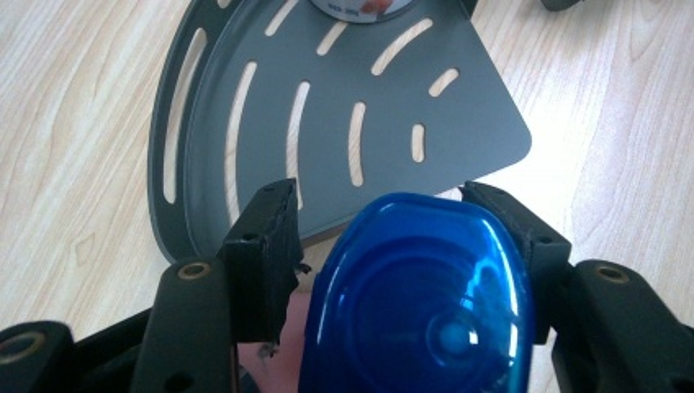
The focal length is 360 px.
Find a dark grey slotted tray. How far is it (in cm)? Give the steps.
Location: (478, 135)
Opposite edges: (151, 136), (499, 77)
Span in the image = √((499 - 151)² + (136 - 77)²) = 353 px
Actual span ≈ 21.6 cm
Depth = focal length × actual span / span in the image = 360 × 21.6 / 353 = 22.0 cm
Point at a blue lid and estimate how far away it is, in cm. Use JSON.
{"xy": [419, 326], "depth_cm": 7.1}
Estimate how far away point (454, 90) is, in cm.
23.1
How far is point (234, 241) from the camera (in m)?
0.075
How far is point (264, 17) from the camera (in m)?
0.249
